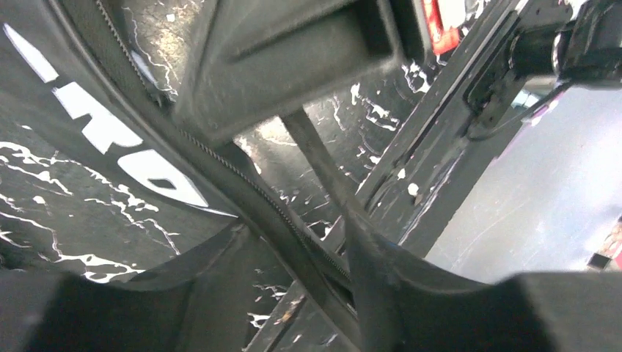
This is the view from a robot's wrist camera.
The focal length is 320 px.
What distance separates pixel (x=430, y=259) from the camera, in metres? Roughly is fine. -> 0.45
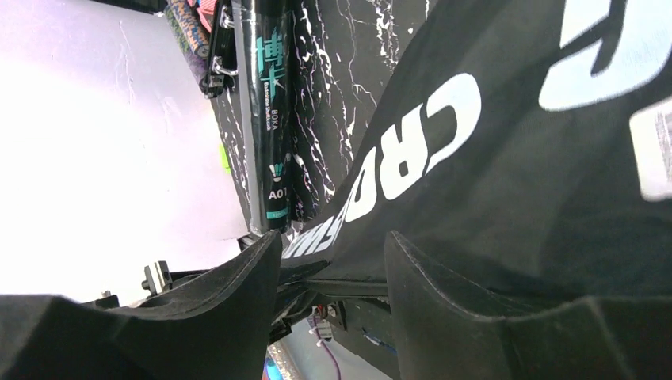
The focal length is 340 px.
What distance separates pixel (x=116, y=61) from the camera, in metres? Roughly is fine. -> 0.67
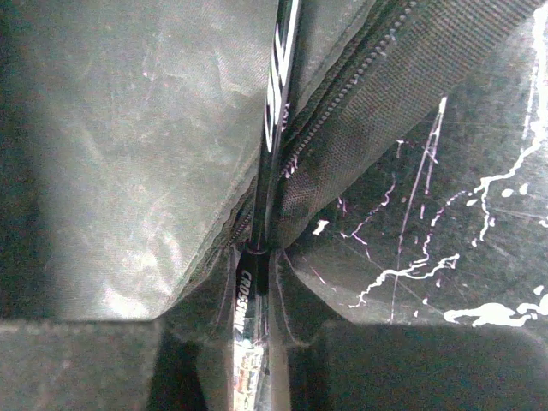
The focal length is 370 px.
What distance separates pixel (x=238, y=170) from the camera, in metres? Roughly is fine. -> 0.13
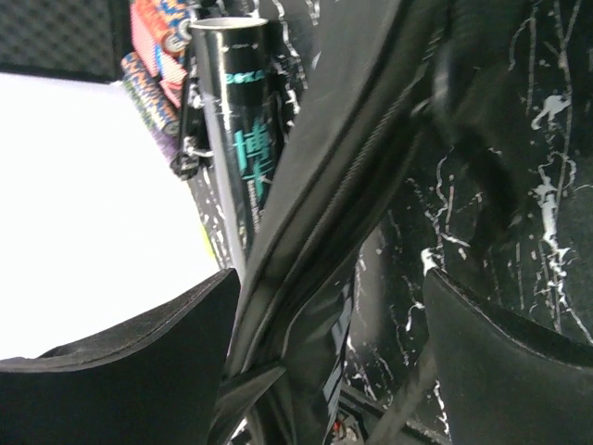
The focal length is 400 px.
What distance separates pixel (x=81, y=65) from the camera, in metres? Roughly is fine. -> 0.67
